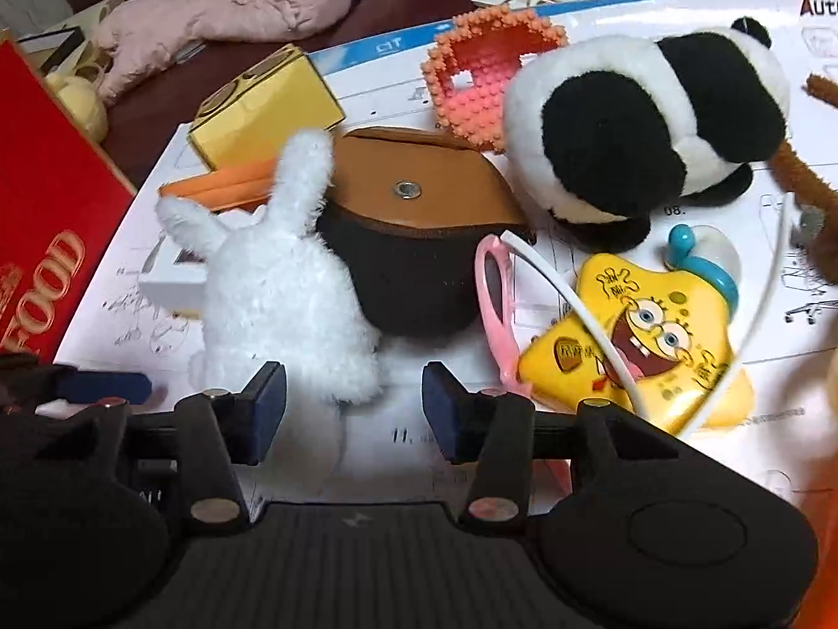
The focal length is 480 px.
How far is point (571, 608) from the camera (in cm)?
3.7
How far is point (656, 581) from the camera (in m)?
0.037
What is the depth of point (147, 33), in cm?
74.2
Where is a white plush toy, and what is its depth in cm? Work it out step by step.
Location: (280, 298)
Opposite edges: (204, 342), (357, 300)
Size in the image = √((357 - 204)² + (342 - 300)²) = 159 px
Physical size ≈ 6.6 cm
Distance from the camera = focal length × physical size / size in the image = 480 × 6.6 / 159 = 19.9 cm
